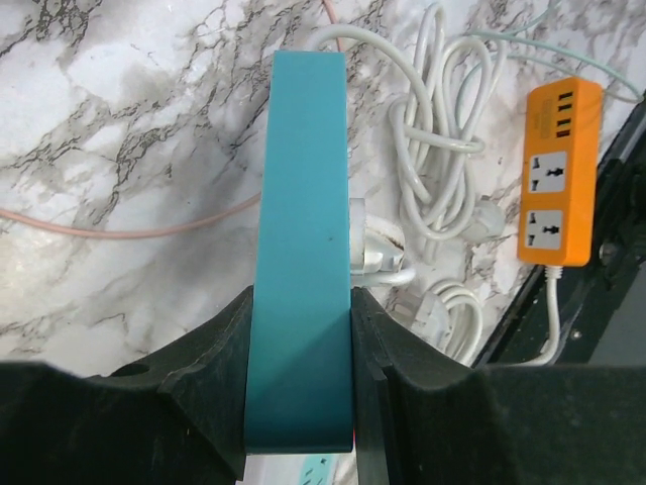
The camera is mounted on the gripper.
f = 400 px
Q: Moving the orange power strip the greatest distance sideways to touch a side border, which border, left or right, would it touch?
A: left
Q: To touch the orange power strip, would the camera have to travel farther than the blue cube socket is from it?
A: yes
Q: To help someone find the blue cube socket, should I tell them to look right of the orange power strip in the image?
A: no
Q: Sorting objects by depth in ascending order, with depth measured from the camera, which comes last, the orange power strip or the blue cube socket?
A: the orange power strip
